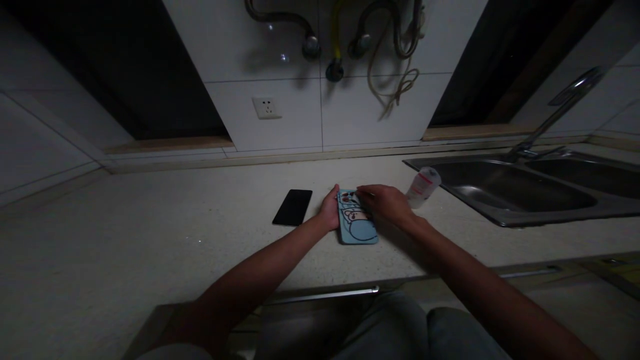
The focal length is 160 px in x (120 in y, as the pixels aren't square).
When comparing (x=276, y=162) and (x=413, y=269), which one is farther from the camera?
(x=276, y=162)

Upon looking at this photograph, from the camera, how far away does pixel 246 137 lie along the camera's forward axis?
61.8cm

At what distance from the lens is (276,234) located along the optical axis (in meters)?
0.352

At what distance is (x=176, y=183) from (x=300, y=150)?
50.3 centimetres

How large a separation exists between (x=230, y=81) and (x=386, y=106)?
53.9 centimetres

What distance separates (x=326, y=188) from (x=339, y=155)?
29.8 centimetres

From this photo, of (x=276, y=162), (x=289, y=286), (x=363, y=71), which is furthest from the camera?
(x=276, y=162)

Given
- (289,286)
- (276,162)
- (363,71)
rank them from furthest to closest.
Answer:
(276,162) > (363,71) > (289,286)

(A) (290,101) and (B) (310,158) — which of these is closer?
(A) (290,101)

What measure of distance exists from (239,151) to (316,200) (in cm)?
46.1

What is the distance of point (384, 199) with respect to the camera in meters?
0.303

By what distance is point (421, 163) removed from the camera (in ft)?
2.192

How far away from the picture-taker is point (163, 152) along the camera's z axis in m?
0.684

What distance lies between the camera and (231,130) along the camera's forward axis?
591mm

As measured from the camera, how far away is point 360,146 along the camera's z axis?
70.0 cm

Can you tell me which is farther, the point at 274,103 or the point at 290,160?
the point at 290,160

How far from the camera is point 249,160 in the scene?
679 millimetres

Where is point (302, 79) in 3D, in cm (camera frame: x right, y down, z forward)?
(-4.8, -43.3, 50.1)

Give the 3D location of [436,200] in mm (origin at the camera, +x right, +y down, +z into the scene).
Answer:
(333, 75, 436)

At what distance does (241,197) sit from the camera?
484 millimetres

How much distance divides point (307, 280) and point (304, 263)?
35 millimetres

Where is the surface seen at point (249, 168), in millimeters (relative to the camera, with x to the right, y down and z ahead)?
(-293, -69, 673)

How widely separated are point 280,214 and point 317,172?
0.880ft
